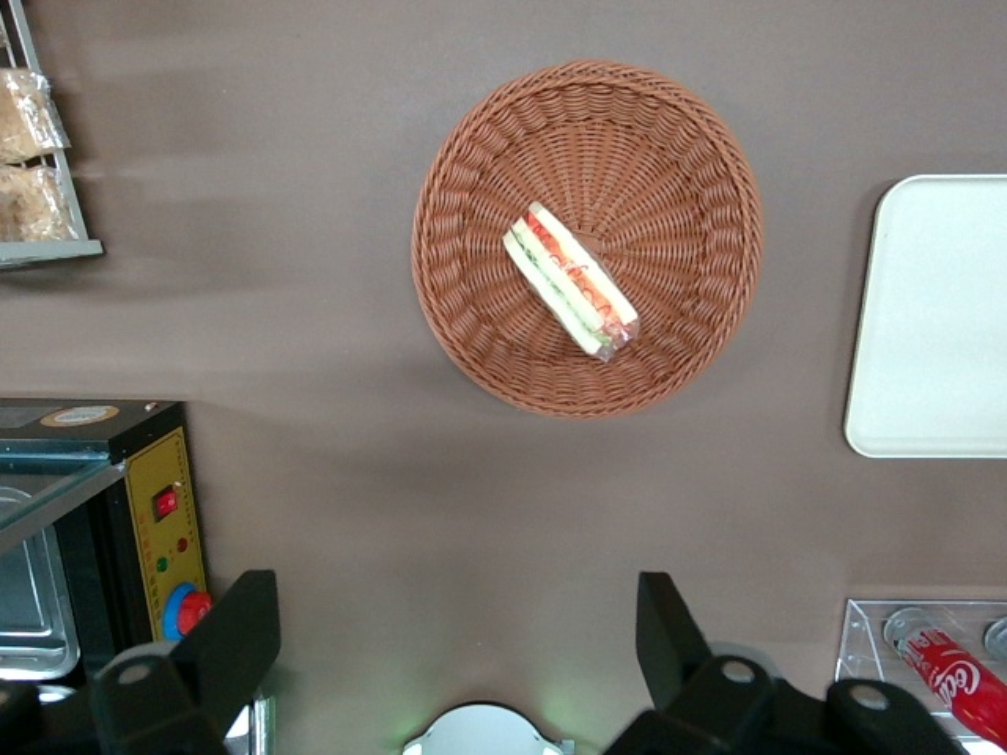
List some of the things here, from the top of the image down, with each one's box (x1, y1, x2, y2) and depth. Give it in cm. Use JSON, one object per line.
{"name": "brown wicker basket", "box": [412, 61, 762, 418], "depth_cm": 53.5}
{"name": "white tray", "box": [845, 175, 1007, 458], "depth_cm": 58.3}
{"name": "wrapped sandwich", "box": [504, 203, 639, 362], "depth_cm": 48.4}
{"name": "black toaster oven", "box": [0, 398, 209, 687], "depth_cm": 51.6}
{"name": "metal baking tray", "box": [0, 527, 80, 680], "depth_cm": 58.0}
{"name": "red soda bottle", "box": [884, 607, 1007, 750], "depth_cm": 55.1}

